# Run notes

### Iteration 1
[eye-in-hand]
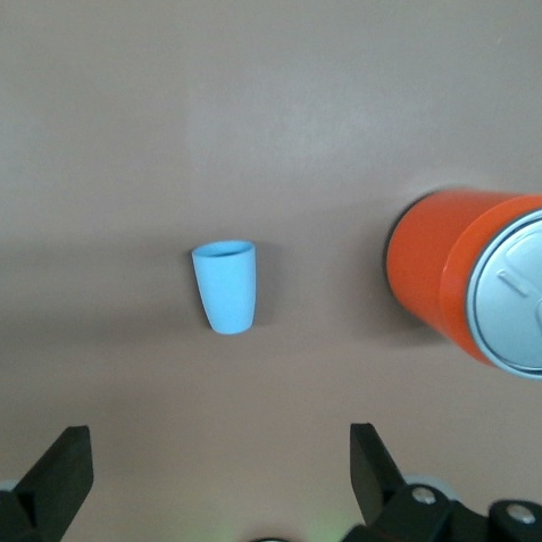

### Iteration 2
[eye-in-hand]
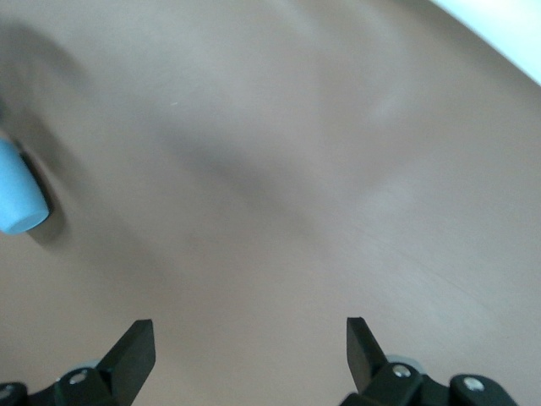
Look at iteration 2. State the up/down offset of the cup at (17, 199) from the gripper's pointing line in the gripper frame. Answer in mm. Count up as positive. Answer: 39
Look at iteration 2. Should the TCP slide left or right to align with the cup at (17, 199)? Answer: left
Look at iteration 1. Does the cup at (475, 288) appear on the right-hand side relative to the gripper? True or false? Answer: True
